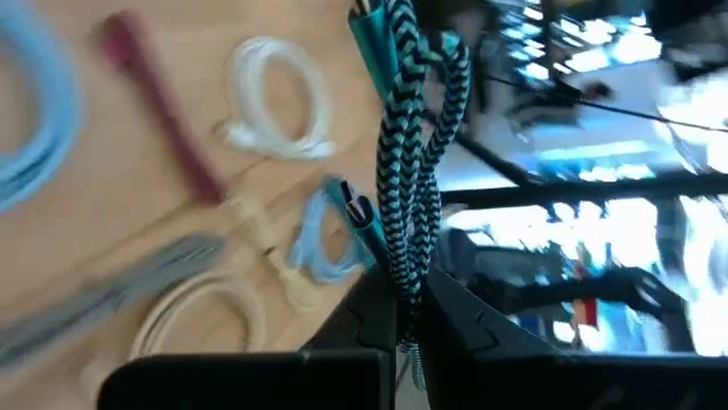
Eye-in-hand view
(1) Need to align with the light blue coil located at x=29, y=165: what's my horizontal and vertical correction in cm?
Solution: It needs 22.1 centimeters to the left and 0.3 centimeters up.
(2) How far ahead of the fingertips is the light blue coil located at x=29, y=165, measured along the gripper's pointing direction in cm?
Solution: Looks like 12.5 centimeters.
